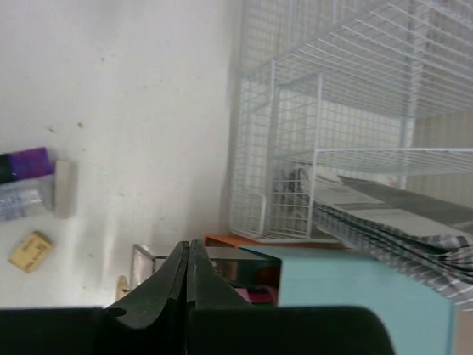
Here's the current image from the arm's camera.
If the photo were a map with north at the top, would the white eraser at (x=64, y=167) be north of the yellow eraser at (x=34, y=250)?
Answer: yes
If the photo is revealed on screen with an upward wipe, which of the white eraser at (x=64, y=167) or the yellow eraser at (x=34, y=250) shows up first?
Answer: the yellow eraser
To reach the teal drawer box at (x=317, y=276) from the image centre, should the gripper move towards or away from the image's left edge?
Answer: away from
